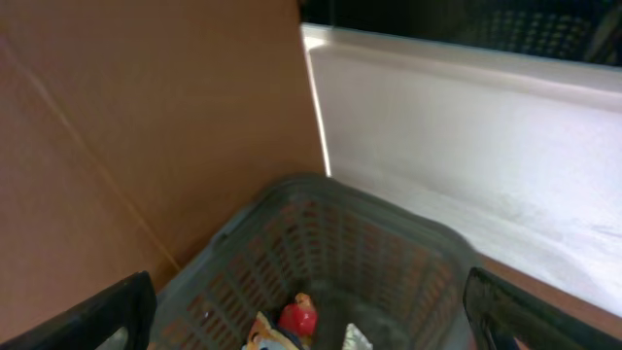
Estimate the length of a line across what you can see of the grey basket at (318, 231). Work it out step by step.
True span ≈ 33.9 cm
Edges: (190, 262), (476, 261)
Apparent span = sqrt((476 - 190)^2 + (262 - 261)^2) = 286 px
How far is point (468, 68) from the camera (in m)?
0.46
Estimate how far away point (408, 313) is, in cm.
50.5
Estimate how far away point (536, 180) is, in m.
0.49
